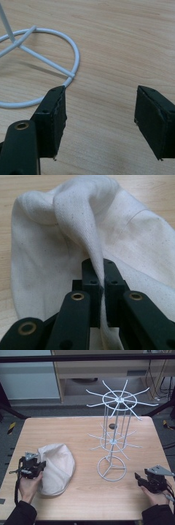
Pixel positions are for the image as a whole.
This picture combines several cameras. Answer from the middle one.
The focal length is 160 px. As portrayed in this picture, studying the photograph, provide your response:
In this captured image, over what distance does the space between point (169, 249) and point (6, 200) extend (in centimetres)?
23.3

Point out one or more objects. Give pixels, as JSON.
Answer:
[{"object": "white cloth hat", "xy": [71, 240]}]

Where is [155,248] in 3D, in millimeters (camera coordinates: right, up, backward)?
(75, 16, -177)

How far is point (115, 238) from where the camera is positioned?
0.601 feet

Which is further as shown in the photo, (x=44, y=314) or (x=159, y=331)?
(x=44, y=314)

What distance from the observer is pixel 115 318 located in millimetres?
80

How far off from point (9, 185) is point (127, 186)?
0.201 metres

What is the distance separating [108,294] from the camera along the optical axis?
8.0 centimetres

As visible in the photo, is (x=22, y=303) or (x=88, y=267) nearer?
(x=88, y=267)

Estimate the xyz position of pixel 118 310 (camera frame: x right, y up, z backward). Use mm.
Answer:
(15, -24, -79)

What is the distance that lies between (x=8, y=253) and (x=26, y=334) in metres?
0.158

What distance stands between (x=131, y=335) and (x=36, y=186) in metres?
0.268

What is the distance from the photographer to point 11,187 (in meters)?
0.250

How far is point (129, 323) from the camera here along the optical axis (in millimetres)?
67

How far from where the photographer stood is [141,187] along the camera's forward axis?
0.934 ft

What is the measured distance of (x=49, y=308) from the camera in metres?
0.139

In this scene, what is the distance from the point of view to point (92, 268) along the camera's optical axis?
9.6 cm

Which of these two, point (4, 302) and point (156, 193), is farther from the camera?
point (156, 193)
